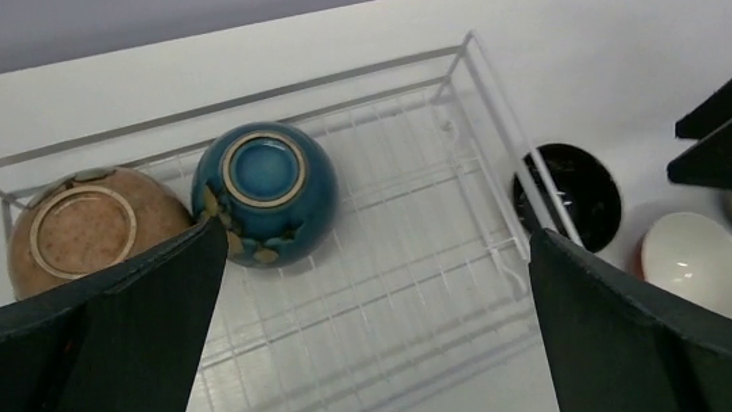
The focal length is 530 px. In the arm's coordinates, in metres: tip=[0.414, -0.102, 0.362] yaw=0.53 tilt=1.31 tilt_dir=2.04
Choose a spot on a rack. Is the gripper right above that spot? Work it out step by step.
Rack: pixel (413, 298)
Spot straight below the gripper: (316, 355)
Error right in the picture ≈ 0.088 m
Error up in the picture ≈ 0.053 m
Picture right, in the arm's axes = (cos(yaw), sin(yaw)) = (cos(0.53), sin(0.53)) = (0.863, 0.506)
Picture up, in the arm's axes = (-sin(yaw), cos(yaw)) = (-0.506, 0.863)
Move = error right × picture right + error up × picture up = 0.088 × (0.863, 0.506) + 0.053 × (-0.506, 0.863) = (0.049, 0.090) m
New position = tip + move = (0.414, -0.102) + (0.049, 0.090) = (0.463, -0.012) m
Length of the move = √(0.049² + 0.090²) = 0.102 m
Lined up (within 0.02 m)? 0.102 ≥ 0.02, so no
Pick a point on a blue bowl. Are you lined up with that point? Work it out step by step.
Blue bowl: pixel (265, 178)
Spot straight below the gripper: (316, 355)
Error right in the picture ≈ -0.051 m
Error up in the picture ≈ 0.113 m
Picture right, in the arm's axes = (cos(yaw), sin(yaw)) = (cos(0.53), sin(0.53)) = (0.863, 0.506)
Picture up, in the arm's axes = (-sin(yaw), cos(yaw)) = (-0.506, 0.863)
Move = error right × picture right + error up × picture up = -0.051 × (0.863, 0.506) + 0.113 × (-0.506, 0.863) = (-0.101, 0.072) m
New position = tip + move = (0.414, -0.102) + (-0.101, 0.072) = (0.313, -0.030) m
Length of the move = √((-0.101)² + 0.072²) = 0.124 m
Lined up (within 0.02 m)? 0.124 ≥ 0.02, so no
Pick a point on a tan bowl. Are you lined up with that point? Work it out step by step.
Tan bowl: pixel (99, 217)
Spot straight below the gripper: (316, 355)
Error right in the picture ≈ -0.160 m
Error up in the picture ≈ 0.075 m
Picture right, in the arm's axes = (cos(yaw), sin(yaw)) = (cos(0.53), sin(0.53)) = (0.863, 0.506)
Picture up, in the arm's axes = (-sin(yaw), cos(yaw)) = (-0.506, 0.863)
Move = error right × picture right + error up × picture up = -0.160 × (0.863, 0.506) + 0.075 × (-0.506, 0.863) = (-0.176, -0.016) m
New position = tip + move = (0.414, -0.102) + (-0.176, -0.016) = (0.238, -0.118) m
Length of the move = √((-0.176)² + (-0.016)²) = 0.177 m
Lined up (within 0.02 m)? 0.177 ≥ 0.02, so no
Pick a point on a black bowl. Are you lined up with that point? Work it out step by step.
Black bowl: pixel (590, 197)
Spot straight below the gripper: (316, 355)
Error right in the picture ≈ 0.264 m
Error up in the picture ≈ 0.155 m
Picture right, in the arm's axes = (cos(yaw), sin(yaw)) = (cos(0.53), sin(0.53)) = (0.863, 0.506)
Picture up, in the arm's axes = (-sin(yaw), cos(yaw)) = (-0.506, 0.863)
Move = error right × picture right + error up × picture up = 0.264 × (0.863, 0.506) + 0.155 × (-0.506, 0.863) = (0.149, 0.267) m
New position = tip + move = (0.414, -0.102) + (0.149, 0.267) = (0.563, 0.165) m
Length of the move = √(0.149² + 0.267²) = 0.306 m
Lined up (within 0.02 m)? 0.306 ≥ 0.02, so no
